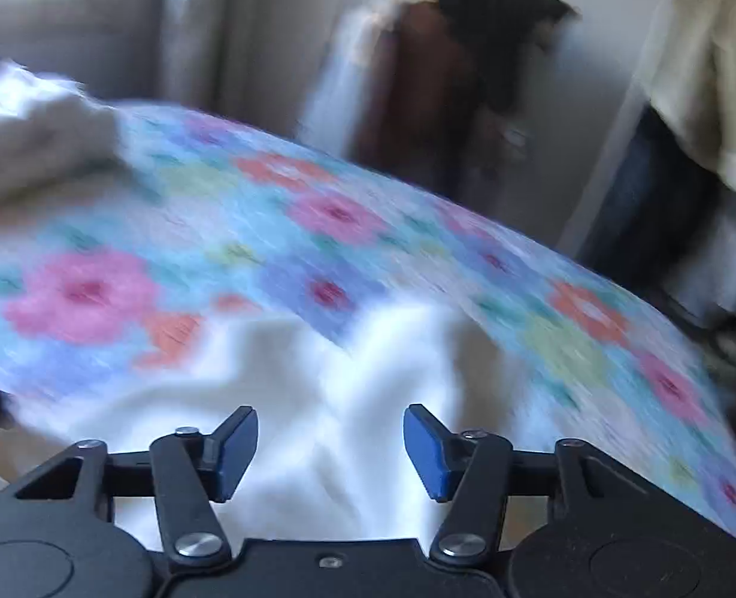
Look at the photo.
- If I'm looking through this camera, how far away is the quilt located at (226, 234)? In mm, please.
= 499
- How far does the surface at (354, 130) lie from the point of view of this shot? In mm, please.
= 1016
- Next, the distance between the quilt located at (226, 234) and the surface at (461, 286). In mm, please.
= 296
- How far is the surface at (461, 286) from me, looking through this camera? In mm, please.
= 562
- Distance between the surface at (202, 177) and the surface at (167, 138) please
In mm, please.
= 192
